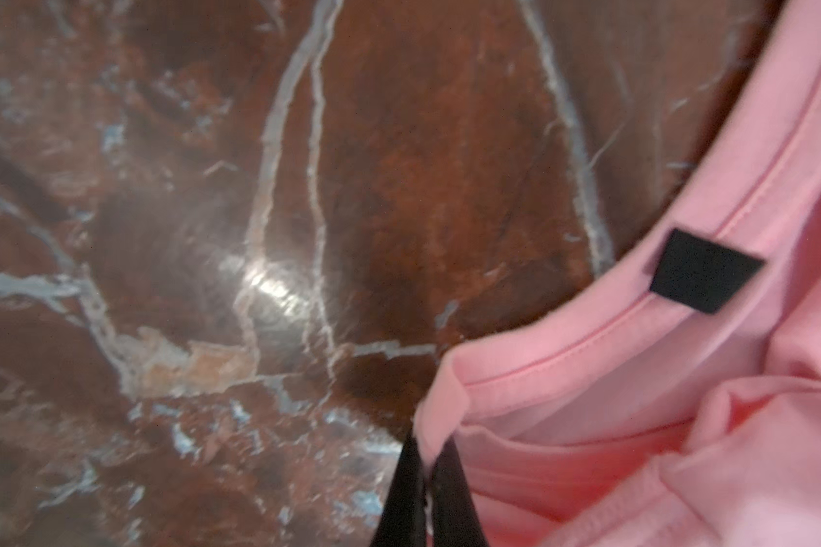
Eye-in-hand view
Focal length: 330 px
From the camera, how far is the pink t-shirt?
9.8 centimetres

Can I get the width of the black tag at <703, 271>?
2.2 centimetres

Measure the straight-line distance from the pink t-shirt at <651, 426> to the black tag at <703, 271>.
4.7 centimetres

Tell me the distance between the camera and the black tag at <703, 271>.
8.3 centimetres

